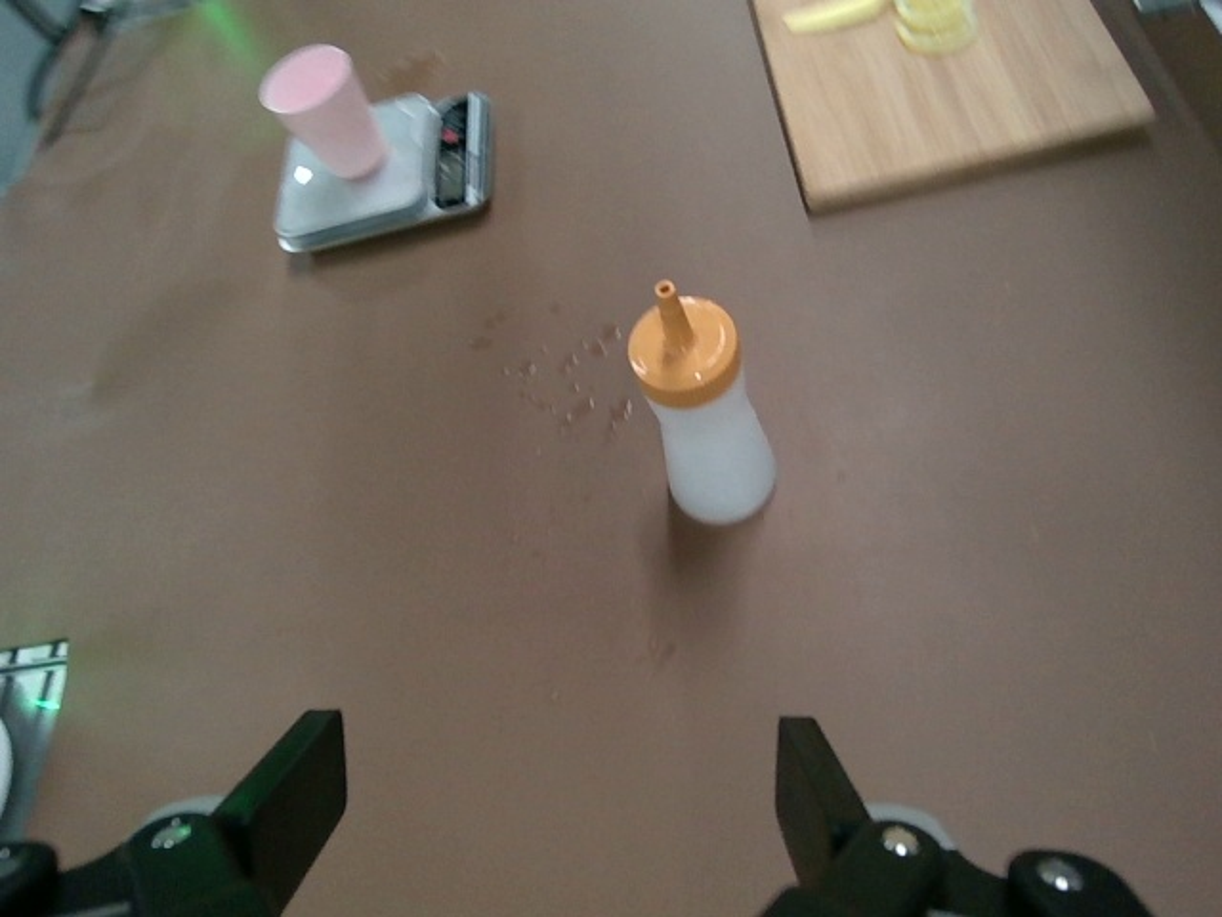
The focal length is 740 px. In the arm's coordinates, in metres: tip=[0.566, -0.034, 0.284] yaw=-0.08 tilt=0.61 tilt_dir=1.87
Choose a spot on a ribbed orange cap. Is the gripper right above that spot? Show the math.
Ribbed orange cap: at (684, 358)
Spot straight below the gripper: (724, 777)
Offset right in the picture ~ 0.015 m, after correcting for the viewing angle (in raw pixels, the point is left of the landing spot)
Offset up in the picture ~ 0.176 m
Picture right, in the arm's axes = (cos(yaw), sin(yaw)) = (cos(-0.08), sin(-0.08)) = (0.997, -0.080)
Picture up, in the arm's axes = (-sin(yaw), cos(yaw)) = (0.080, 0.997)
Move = offset right * picture right + offset up * picture up = 0.015 * (0.997, -0.080) + 0.176 * (0.080, 0.997) = (0.029, 0.174) m
Target = tip + move = (0.566, -0.034) + (0.029, 0.174) = (0.595, 0.140) m
Distance to move = sqrt(0.029**2 + 0.174**2) = 0.176 m
Lined up (within 0.02 m)? 0.176 >= 0.02, so no
